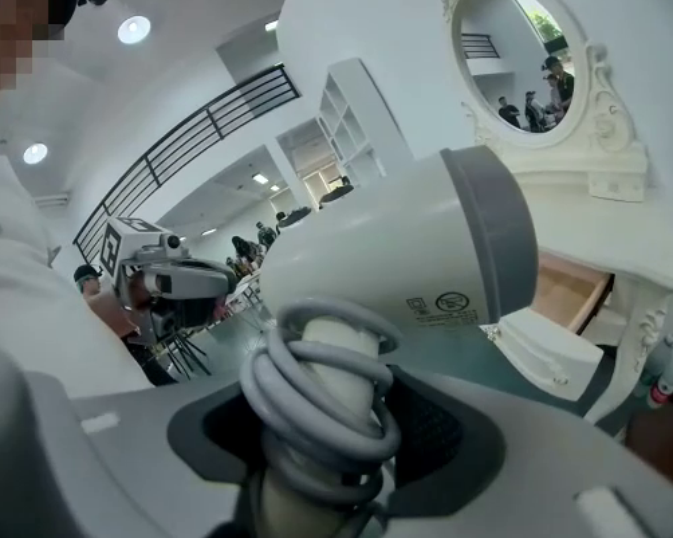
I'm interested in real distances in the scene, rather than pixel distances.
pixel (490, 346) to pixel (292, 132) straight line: 411.1 cm.
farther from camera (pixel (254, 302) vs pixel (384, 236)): Pixel (254, 302).
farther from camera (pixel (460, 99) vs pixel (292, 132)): Pixel (292, 132).
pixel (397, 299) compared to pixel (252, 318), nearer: Pixel (397, 299).
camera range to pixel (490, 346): 37.2 cm.
